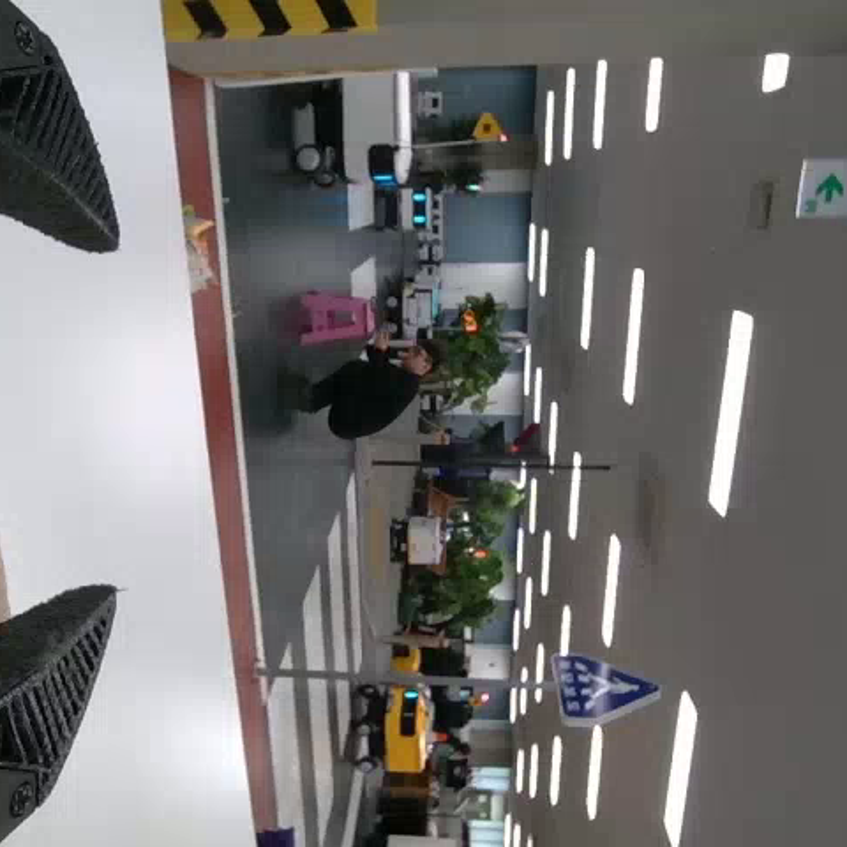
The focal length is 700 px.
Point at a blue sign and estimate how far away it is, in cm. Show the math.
Location: (599, 692)
Edges: (558, 690), (659, 690)
Apparent size = 659 - 558 = 101 px
Actual size: about 48.1 cm
Depth = focal length * actual size / apparent size = 700 * 48.1 / 101 = 333.4 cm
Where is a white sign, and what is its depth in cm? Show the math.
Location: (832, 193)
Edges: (831, 159), (831, 217)
Apparent size = 217 - 159 = 58 px
Actual size: about 22.8 cm
Depth = focal length * actual size / apparent size = 700 * 22.8 / 58 = 275.2 cm
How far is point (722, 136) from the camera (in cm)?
437.2
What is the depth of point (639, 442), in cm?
641.4
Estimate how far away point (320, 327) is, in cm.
477.3
